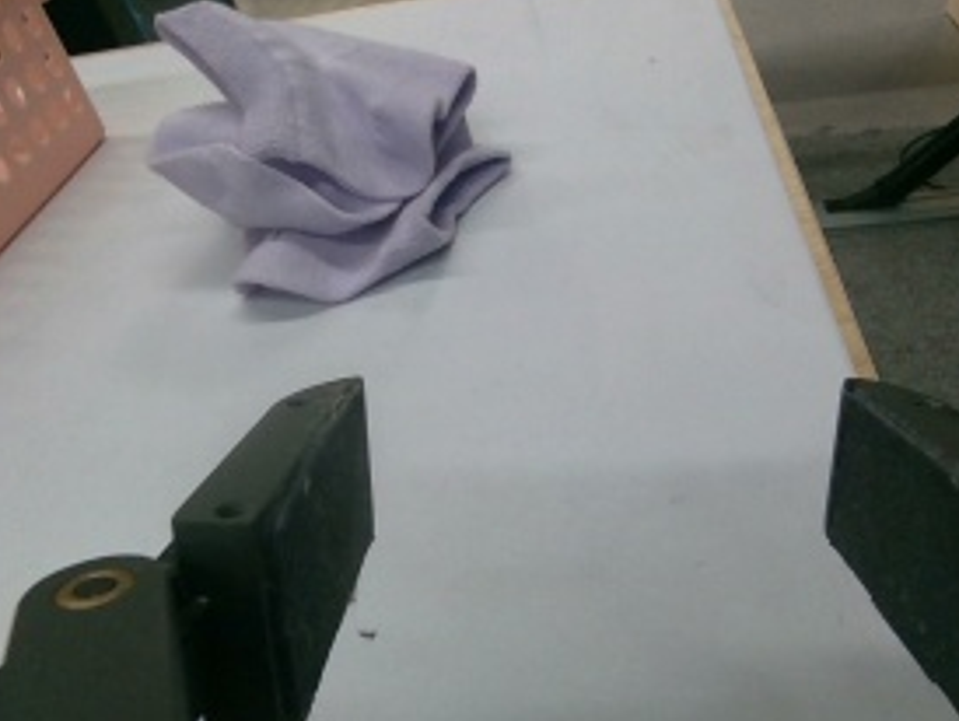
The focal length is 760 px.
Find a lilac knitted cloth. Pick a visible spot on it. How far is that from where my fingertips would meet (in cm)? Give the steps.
Where the fingertips would meet: pixel (601, 435), depth ~ 11.2 cm
Lilac knitted cloth: pixel (334, 159), depth ~ 22.2 cm
Ahead = object depth - fingertip depth = 22.2 - 11.2 = 11.0 cm
Right of the fingertips ~ -6.9 cm
Down from the fingertips ~ -7.4 cm
Straight-line distance = sqrt(ahead**2 + right**2 + down**2) = sqrt(11.0**2 + (-6.9)**2 + (-7.4)**2) = 14.9 cm
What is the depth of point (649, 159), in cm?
24.6
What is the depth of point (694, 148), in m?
0.246
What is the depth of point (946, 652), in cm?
7.7
